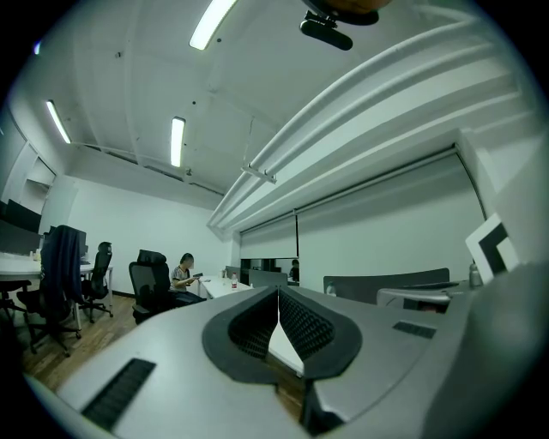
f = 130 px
**Find the distance between the point at 222,241 and the person at 185,273. Use a full sentence.**
The vector from the point at 222,241 to the person at 185,273 has a length of 1.68 m.

**What's the distance to the person at 185,273 from the camera position? Use a full sentence.**
The range from the camera to the person at 185,273 is 1.82 m.

**Check: the point at 197,135 nearer than 4 m to camera?**
yes

**If you measured straight from the point at 197,135 to the point at 283,262 with a ruler, what would you get? Use a full sentence.**
The estimated distance from the point at 283,262 to the point at 197,135 is 2.96 m.

